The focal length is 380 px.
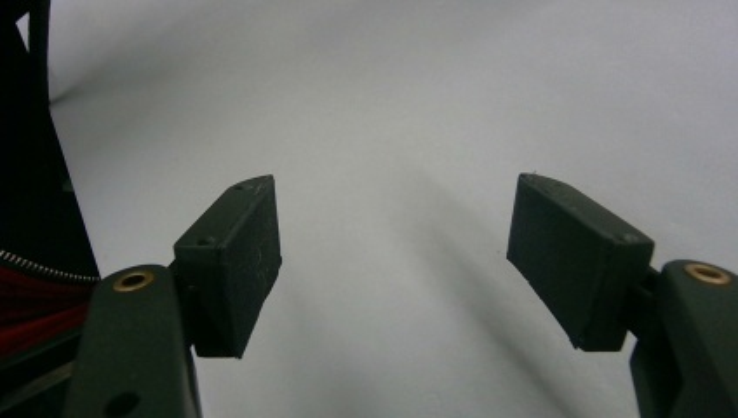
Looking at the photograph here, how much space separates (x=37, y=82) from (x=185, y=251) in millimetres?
364

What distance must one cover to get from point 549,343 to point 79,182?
0.970 feet

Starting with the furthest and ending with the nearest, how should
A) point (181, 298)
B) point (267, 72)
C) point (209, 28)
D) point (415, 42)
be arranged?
point (209, 28) → point (267, 72) → point (415, 42) → point (181, 298)

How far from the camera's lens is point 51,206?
0.272m

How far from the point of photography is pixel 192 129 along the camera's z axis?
0.791 ft

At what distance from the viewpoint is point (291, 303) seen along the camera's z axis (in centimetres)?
16.5

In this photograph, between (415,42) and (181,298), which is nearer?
(181,298)

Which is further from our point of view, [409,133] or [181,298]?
[409,133]

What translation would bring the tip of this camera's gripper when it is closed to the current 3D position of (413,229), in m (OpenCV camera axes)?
(0.011, 0.002, 0.051)

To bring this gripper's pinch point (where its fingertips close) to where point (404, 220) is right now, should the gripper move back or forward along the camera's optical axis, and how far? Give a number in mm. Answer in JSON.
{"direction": "forward", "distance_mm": 54}

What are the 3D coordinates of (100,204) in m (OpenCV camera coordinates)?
(-0.170, -0.003, 0.238)

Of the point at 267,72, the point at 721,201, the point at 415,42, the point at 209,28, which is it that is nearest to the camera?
the point at 721,201

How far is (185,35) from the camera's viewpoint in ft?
0.975

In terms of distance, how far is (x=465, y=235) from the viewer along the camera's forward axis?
155mm

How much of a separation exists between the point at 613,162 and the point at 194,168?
0.214m

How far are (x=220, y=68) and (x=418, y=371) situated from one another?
23.4 centimetres

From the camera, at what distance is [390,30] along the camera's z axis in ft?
0.739

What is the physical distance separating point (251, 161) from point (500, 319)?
151 millimetres

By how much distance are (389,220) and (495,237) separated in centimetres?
4.6

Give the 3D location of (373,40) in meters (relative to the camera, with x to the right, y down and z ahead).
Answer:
(0.003, -0.100, 0.226)

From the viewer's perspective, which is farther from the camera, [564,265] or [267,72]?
[267,72]

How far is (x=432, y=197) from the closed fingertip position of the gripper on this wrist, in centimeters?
5.9

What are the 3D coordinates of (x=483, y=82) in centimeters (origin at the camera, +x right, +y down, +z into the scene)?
(5.7, -6.2, 18.7)

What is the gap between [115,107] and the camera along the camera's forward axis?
283 millimetres

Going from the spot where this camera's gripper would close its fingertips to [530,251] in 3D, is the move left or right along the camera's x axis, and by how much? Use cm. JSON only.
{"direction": "right", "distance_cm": 3.2}

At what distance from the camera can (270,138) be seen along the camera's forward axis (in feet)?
0.704

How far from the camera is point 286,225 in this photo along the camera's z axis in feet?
0.606
